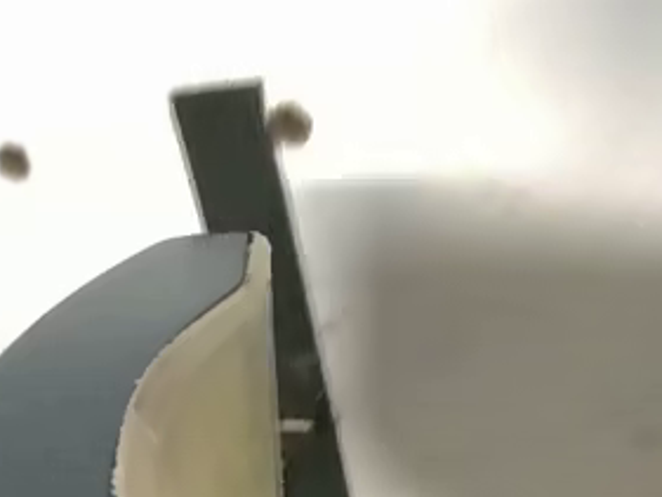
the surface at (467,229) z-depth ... 7 inches
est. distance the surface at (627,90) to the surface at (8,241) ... 5 inches
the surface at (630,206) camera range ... 7 inches
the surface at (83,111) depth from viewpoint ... 8 inches
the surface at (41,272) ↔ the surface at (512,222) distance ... 4 inches
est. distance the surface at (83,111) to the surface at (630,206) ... 4 inches
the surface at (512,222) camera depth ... 7 inches
